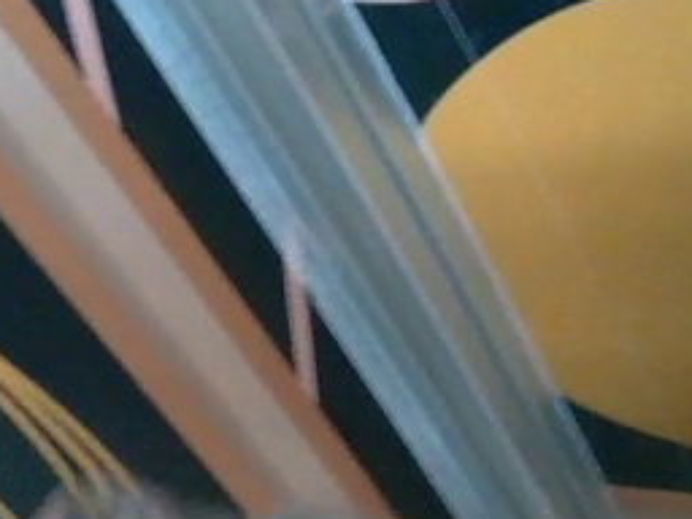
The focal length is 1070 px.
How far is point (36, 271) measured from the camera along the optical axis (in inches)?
10.43

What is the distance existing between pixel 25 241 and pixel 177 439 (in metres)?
0.074

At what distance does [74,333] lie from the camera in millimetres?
273

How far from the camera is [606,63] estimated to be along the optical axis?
28.7 cm

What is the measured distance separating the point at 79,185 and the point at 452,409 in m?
0.164

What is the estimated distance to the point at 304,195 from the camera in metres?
0.324

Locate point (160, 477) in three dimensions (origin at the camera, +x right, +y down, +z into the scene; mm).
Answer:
(-52, 61, 294)

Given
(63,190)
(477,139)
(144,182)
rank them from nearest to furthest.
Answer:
(63,190)
(144,182)
(477,139)

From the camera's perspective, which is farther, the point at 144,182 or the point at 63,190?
the point at 144,182

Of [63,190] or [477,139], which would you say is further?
[477,139]

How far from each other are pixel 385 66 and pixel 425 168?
3.5cm

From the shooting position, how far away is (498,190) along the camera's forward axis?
0.334 meters

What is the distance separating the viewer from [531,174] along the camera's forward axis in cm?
32.5

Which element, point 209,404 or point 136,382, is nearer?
point 136,382

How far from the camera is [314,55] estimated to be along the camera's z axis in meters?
0.305

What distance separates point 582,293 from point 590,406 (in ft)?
0.198

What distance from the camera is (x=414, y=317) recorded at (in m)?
0.355

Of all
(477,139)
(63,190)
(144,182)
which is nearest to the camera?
(63,190)

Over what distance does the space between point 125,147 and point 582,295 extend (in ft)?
0.506

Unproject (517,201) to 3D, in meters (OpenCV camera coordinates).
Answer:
(0.051, -0.017, 0.334)

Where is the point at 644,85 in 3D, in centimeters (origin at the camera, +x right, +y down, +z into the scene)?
(7.5, -4.4, 28.6)

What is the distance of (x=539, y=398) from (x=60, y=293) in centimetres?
19.0

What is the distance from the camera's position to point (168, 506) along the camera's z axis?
296 millimetres
